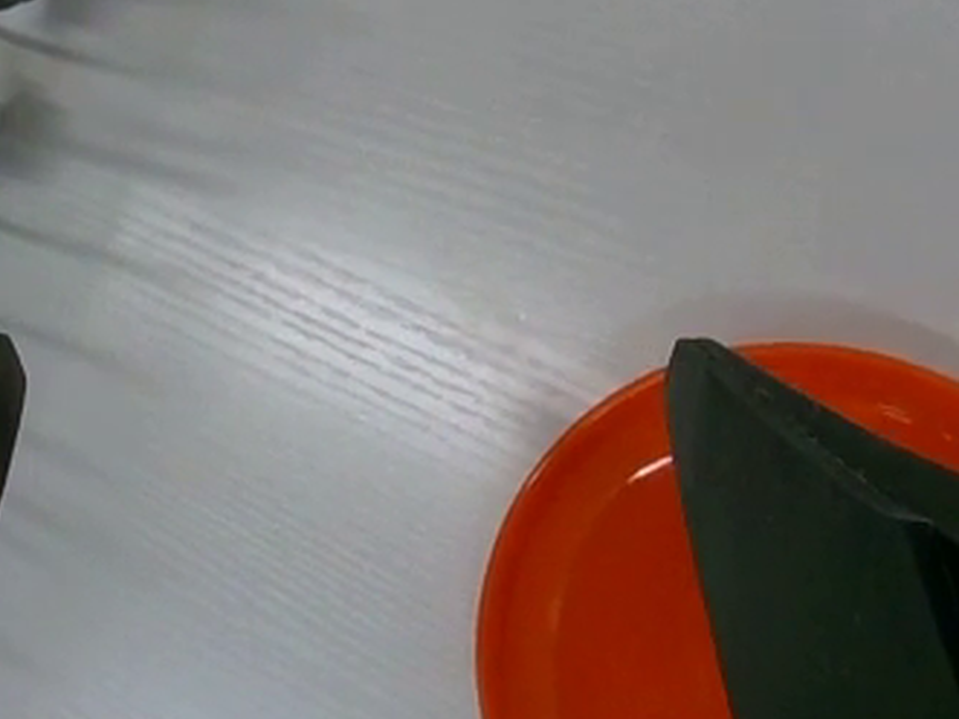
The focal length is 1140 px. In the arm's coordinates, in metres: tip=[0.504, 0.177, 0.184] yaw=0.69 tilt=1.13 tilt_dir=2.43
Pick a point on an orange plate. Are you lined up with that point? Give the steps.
Orange plate: at (604, 705)
Where the gripper would land if lowered vertically: (568, 423)
Gap right in the picture ≈ 0.007 m
Gap up in the picture ≈ -0.070 m
Picture right, in the arm's axes = (cos(yaw), sin(yaw)) = (cos(0.69), sin(0.69)) = (0.771, 0.637)
Picture up, in the arm's axes = (-sin(yaw), cos(yaw)) = (-0.637, 0.771)
Move = gap right × picture right + gap up × picture up = 0.007 × (0.771, 0.637) + (-0.070) × (-0.637, 0.771) = (0.050, -0.050) m
Target = tip + move = (0.504, 0.177) + (0.050, -0.050) = (0.554, 0.127) m
Length of the move = √(0.050² + (-0.050)²) = 0.071 m
Lined up (within 0.02 m)? 0.071 ≥ 0.02, so no
